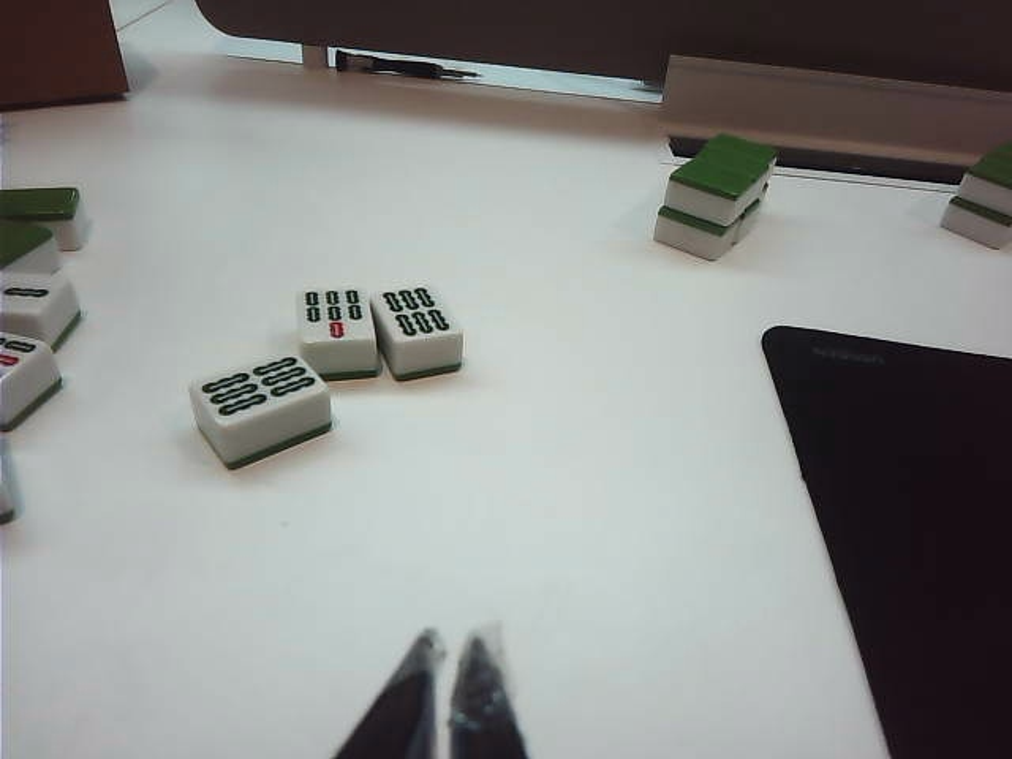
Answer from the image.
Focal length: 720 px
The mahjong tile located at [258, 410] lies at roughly 10.8 inches from the camera.
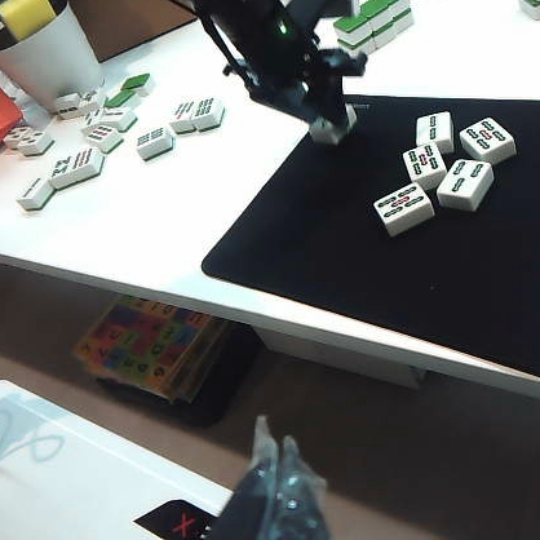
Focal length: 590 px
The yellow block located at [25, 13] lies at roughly 35.3 inches from the camera.
